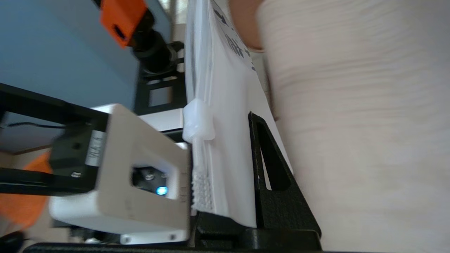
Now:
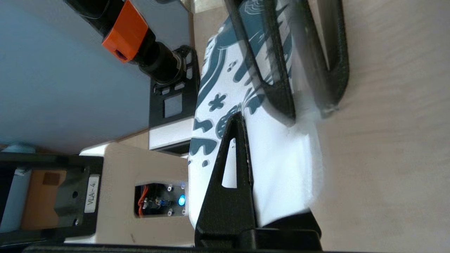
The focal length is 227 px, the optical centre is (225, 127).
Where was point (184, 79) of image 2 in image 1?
[175, 72]
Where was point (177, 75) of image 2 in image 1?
[169, 67]
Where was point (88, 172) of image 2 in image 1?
[91, 126]
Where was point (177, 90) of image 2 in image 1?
[166, 81]
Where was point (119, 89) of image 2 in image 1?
[90, 81]
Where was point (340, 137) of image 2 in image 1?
[345, 113]
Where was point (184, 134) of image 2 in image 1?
[172, 124]
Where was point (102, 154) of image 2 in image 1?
[107, 112]
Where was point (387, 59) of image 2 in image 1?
[383, 55]
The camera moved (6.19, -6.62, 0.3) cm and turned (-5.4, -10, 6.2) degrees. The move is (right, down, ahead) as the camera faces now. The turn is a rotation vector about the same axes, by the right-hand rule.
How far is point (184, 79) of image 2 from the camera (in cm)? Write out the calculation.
Same point in image 1: (175, 72)
Lens distortion: small
With the camera's turn undone = (175, 72) rotated by (5.4, 10, -6.2) degrees = (208, 54)
Disparity in y = 54 - 79 = -25 px
Pixels from centre = 54 - 127 = -73 px
Depth = (focal length * move down - pixels from centre * move ahead) / disparity = (227 * (-6.62) - (-73) * 0.3) / (-25) = (-1502.74 - (-21.9)) / (-25) = -1480.84 / (-25) = 59.2 cm
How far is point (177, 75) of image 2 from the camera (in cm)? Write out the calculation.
Same point in image 1: (169, 67)
Lens distortion: small
With the camera's turn undone = (169, 67) rotated by (5.4, 10, -6.2) degrees = (201, 50)
Disparity in y = 50 - 75 = -25 px
Pixels from centre = 50 - 127 = -77 px
Depth = (focal length * move down - pixels from centre * move ahead) / disparity = (227 * (-6.62) - (-77) * 0.3) / (-25) = (-1502.74 - (-23.1)) / (-25) = -1479.64 / (-25) = 59.2 cm
